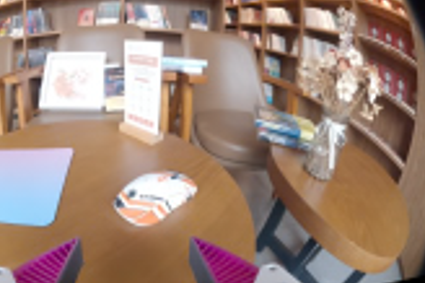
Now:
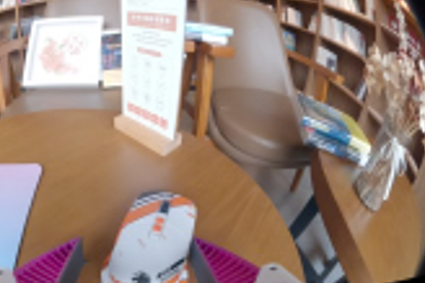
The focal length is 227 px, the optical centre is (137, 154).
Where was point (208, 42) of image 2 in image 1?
[187, 73]
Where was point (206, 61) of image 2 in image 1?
[186, 87]
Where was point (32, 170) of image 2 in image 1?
[65, 152]
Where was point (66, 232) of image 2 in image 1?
[92, 179]
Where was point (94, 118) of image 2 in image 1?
[104, 125]
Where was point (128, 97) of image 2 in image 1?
[128, 109]
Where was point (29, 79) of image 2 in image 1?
[45, 102]
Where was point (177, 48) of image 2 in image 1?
[158, 76]
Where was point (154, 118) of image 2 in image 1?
[145, 121]
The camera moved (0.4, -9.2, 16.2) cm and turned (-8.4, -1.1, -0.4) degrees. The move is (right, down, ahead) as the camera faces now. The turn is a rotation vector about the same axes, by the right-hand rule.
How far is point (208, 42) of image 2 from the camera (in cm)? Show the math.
Same point in image 1: (187, 73)
Lens distortion: too large to triangulate
Depth ≈ 50.8 cm
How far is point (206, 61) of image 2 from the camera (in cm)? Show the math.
Same point in image 1: (186, 87)
Lens distortion: too large to triangulate
Depth ≈ 55.4 cm
